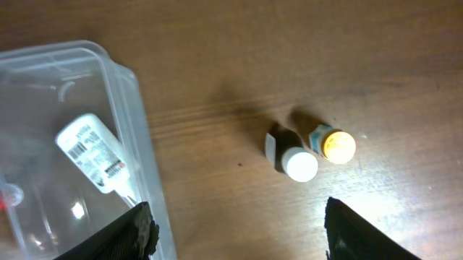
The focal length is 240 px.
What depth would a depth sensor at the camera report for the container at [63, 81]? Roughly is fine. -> Approximately 31 cm
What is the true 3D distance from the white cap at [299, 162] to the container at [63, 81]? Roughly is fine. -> Approximately 32 cm
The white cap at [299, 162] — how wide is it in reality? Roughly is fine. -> Approximately 4 cm
